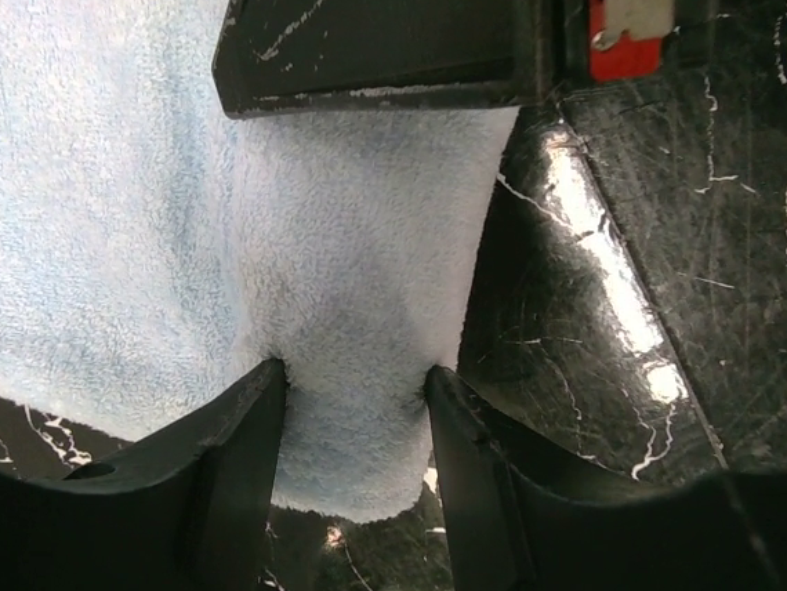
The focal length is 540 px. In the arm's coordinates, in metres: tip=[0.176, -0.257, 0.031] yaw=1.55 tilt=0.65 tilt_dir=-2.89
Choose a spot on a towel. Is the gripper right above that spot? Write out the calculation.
Towel: pixel (129, 245)
Where the gripper would land: (355, 382)
Error right in the image ≈ -0.072 m
Error up in the image ≈ 0.035 m
Image right, in the arm's axes = (cos(yaw), sin(yaw)) = (cos(1.55), sin(1.55)) = (0.021, 1.000)
Image up, in the arm's axes = (-sin(yaw), cos(yaw)) = (-1.000, 0.021)
Move = error right × image right + error up × image up = -0.072 × (0.021, 1.000) + 0.035 × (-1.000, 0.021) = (-0.037, -0.071) m
Goal = tip + move = (0.176, -0.257) + (-0.037, -0.071) = (0.139, -0.328) m
Distance to move = √((-0.037)² + (-0.071)²) = 0.080 m
Lined up (within 0.02 m)? 0.080 ≥ 0.02, so no
